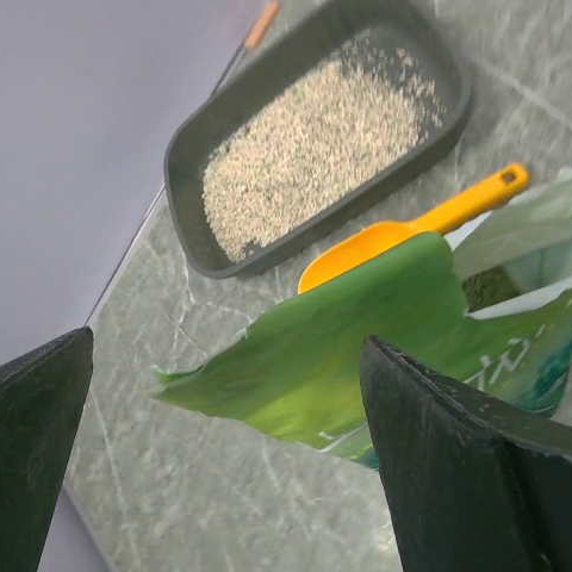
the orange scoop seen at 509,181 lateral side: right
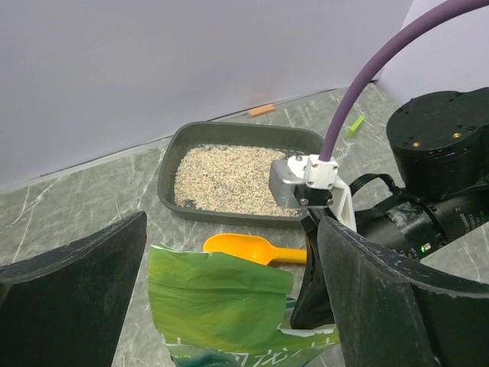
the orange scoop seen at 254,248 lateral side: right
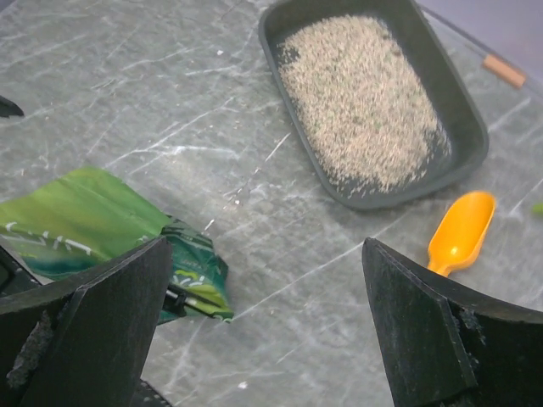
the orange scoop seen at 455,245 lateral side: right
